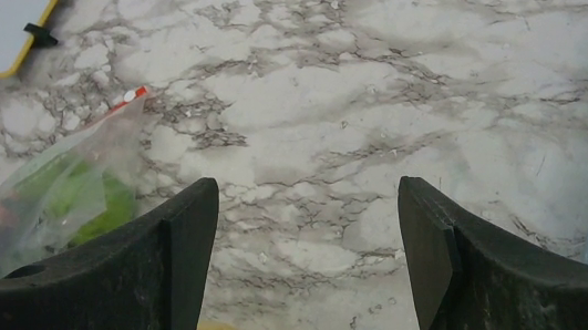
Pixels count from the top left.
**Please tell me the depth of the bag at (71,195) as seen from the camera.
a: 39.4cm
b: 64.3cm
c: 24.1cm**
a

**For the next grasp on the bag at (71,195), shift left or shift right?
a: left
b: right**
a

